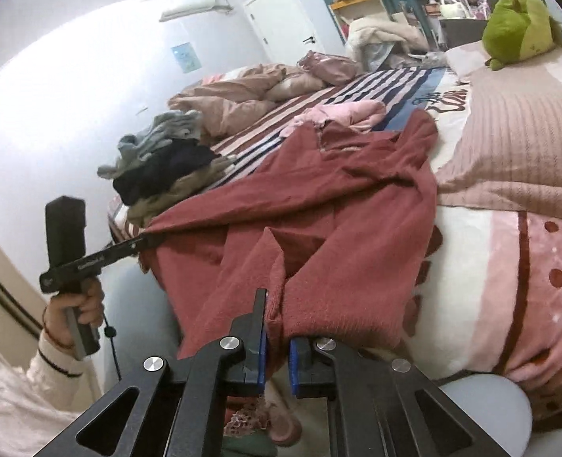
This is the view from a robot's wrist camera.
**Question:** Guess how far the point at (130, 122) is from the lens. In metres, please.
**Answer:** 2.009 m or so.

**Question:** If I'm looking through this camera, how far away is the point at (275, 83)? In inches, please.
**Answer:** Maybe 44.5 in.

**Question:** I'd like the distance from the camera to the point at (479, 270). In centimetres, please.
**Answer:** That's 14.4 cm.

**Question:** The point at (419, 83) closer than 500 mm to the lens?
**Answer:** No.

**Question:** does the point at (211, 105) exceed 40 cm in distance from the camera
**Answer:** Yes.

